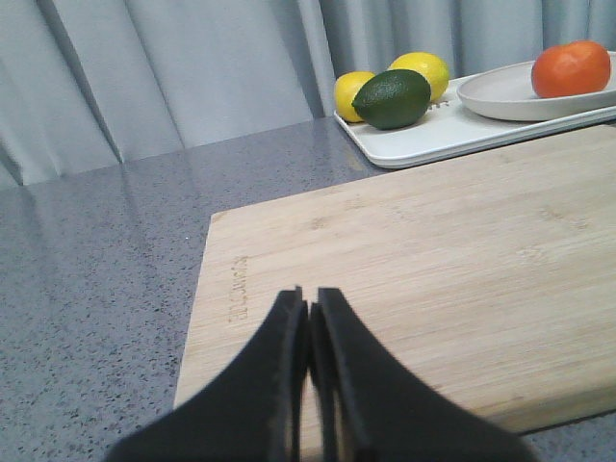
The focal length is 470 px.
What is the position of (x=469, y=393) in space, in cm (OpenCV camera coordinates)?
(5.7, 6.6, 17.0)

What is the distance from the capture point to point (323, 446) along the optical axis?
0.099 meters

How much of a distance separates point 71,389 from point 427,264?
19.4cm

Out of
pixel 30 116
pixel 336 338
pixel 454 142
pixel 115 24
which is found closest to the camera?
pixel 336 338

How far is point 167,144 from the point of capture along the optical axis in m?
0.669

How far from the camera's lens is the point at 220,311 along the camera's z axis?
0.814 feet

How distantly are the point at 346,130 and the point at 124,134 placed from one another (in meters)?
0.310

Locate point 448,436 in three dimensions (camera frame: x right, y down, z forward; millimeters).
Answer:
(18, 29, 60)

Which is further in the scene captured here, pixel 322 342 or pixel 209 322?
pixel 209 322

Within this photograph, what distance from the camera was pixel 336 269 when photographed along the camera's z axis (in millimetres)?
264

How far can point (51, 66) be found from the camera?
0.598 meters

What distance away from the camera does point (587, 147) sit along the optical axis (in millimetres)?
351

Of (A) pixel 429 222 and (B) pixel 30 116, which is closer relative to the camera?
(A) pixel 429 222

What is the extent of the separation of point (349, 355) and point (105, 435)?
0.567 ft

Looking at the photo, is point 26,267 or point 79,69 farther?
point 79,69

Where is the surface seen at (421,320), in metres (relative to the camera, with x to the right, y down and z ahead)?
(0.050, 0.049, 0.210)

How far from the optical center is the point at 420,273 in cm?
24.4

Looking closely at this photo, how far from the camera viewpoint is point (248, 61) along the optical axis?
63.8 cm

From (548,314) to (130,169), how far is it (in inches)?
21.90

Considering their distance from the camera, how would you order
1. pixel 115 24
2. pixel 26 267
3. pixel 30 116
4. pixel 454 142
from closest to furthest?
1. pixel 26 267
2. pixel 454 142
3. pixel 115 24
4. pixel 30 116

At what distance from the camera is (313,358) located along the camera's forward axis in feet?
0.358

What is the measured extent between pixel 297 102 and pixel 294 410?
2.034ft

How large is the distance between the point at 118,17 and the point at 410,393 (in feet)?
2.072
